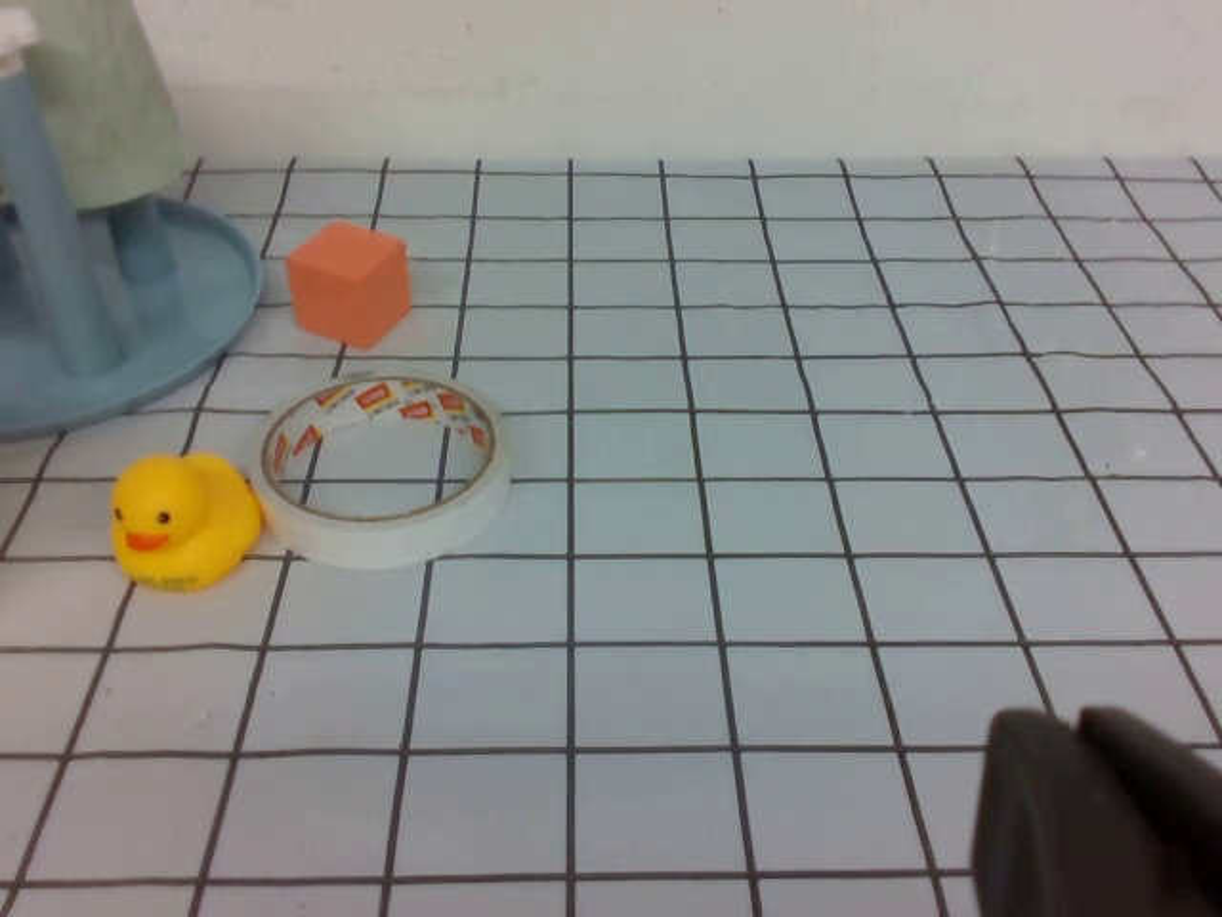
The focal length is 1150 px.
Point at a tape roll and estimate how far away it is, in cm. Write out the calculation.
Position in the image: (358, 543)
Edges: (250, 476), (508, 466)
Size in the image = √((508 − 250)² + (476 − 466)²) = 258 px
Actual size ≈ 9.3 cm
Distance from the camera = focal length × actual size / size in the image = 1150 × 9.3 / 258 = 41.5 cm
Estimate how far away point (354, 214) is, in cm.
60.1
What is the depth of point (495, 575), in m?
0.408
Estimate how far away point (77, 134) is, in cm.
44.5
